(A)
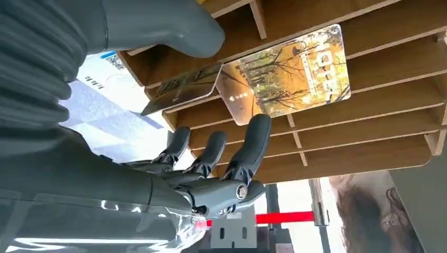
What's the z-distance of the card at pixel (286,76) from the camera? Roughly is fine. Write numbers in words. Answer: Sixteen centimetres
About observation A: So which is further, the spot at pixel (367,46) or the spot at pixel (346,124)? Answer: The spot at pixel (346,124)
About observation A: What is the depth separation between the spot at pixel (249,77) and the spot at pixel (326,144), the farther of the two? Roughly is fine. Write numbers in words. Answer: Five centimetres
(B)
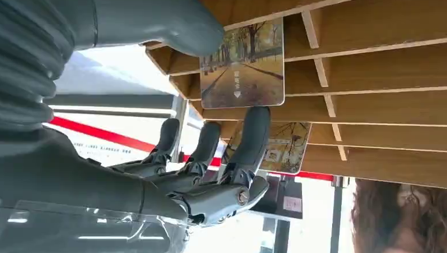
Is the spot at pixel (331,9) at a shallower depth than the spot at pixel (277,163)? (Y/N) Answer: Y
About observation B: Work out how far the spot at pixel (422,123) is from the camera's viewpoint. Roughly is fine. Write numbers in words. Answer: Thirteen centimetres
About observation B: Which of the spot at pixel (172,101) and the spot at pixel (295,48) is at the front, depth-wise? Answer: The spot at pixel (295,48)
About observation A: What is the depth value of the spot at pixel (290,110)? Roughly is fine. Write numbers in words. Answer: Eighteen centimetres
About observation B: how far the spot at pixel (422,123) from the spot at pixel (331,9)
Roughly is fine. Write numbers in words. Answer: Eight centimetres
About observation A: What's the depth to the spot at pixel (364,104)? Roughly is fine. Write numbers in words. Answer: Nineteen centimetres
